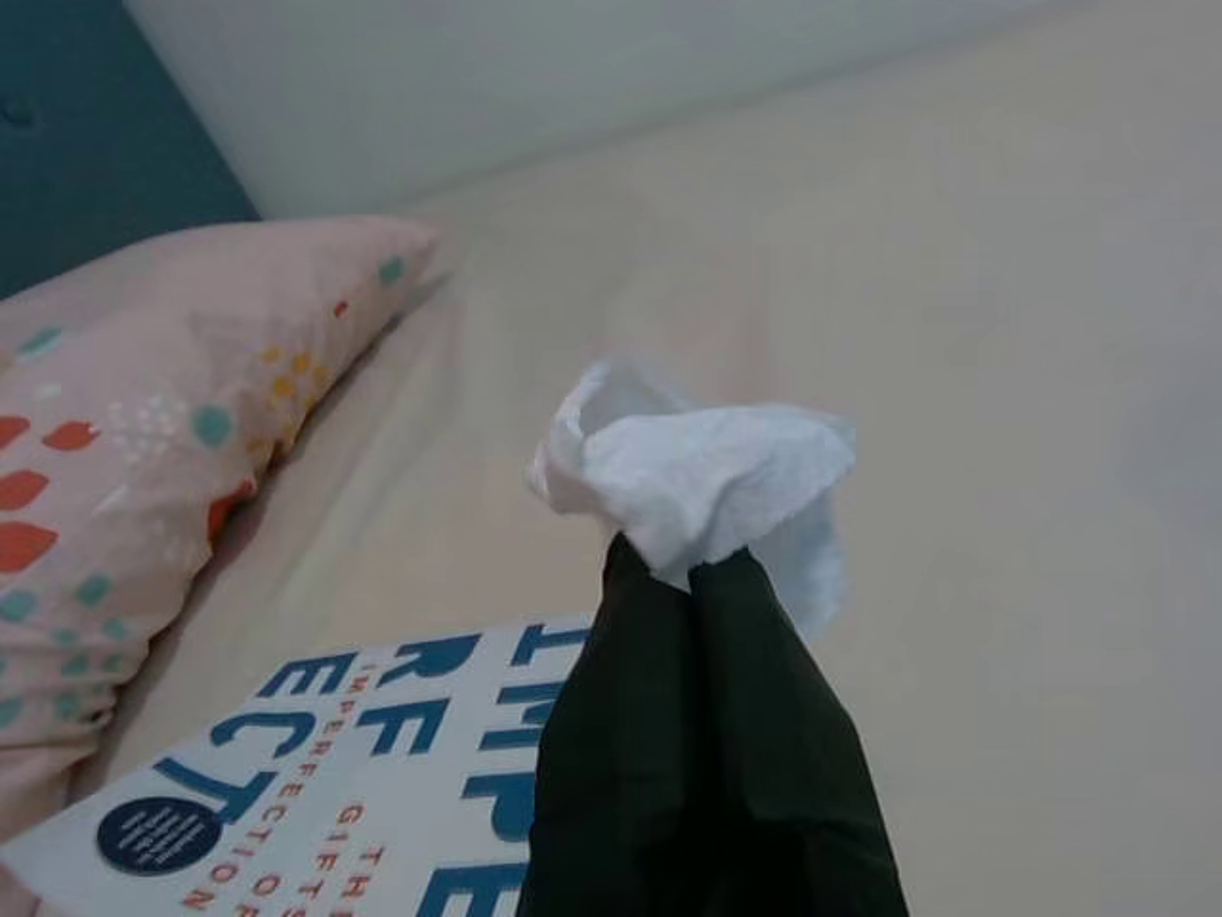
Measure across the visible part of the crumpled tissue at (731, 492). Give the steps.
Physical size ≈ 4.2 cm
Opposite edges: (551, 425), (836, 531)
Apparent size = sqrt((836 - 551)^2 + (531 - 425)^2) = 304 px
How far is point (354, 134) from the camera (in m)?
0.904
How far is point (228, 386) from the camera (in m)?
0.463
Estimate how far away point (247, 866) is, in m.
0.233
